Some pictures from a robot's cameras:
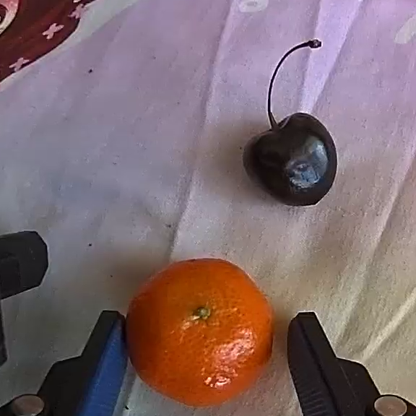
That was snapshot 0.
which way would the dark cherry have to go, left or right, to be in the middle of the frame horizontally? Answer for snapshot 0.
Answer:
left
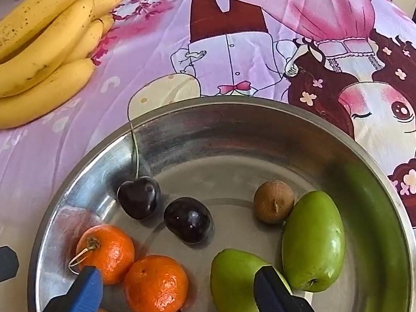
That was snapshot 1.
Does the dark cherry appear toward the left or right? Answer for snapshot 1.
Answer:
left
